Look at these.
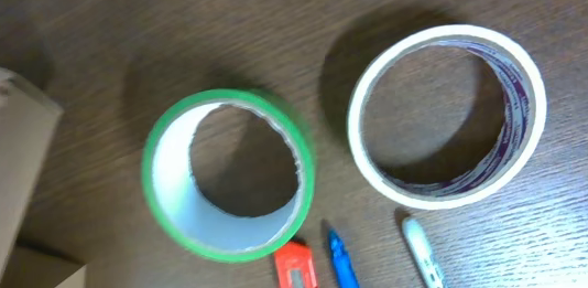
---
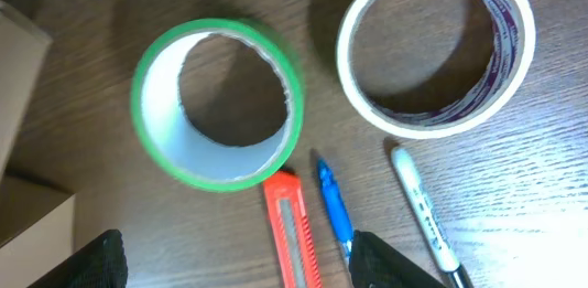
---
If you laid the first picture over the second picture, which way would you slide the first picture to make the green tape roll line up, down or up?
up
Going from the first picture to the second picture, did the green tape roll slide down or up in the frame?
up
